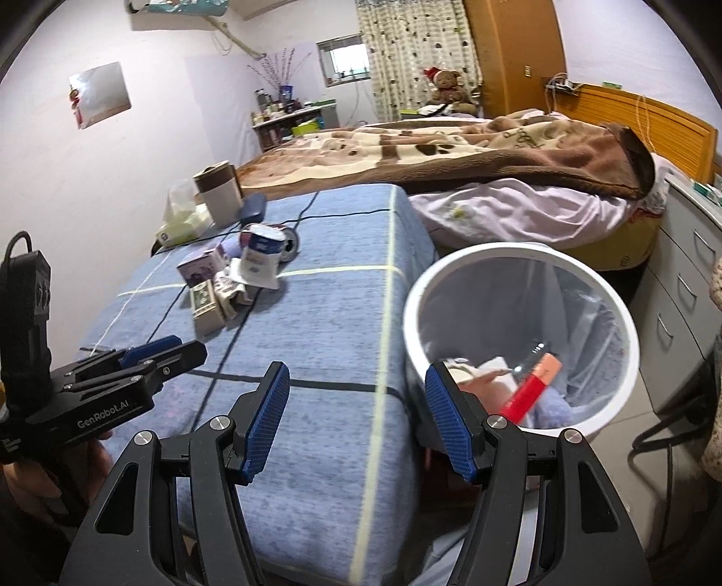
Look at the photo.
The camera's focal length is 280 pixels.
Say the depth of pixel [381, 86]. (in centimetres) Maybe 203.4 centimetres.
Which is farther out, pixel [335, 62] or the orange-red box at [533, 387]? I think pixel [335, 62].
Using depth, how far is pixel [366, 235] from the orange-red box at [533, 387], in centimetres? Around 28.9 centimetres.
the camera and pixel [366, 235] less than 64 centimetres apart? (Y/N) Y.
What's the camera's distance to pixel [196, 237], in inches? About 21.3 inches from the camera.
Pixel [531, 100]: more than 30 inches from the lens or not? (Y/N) Y.
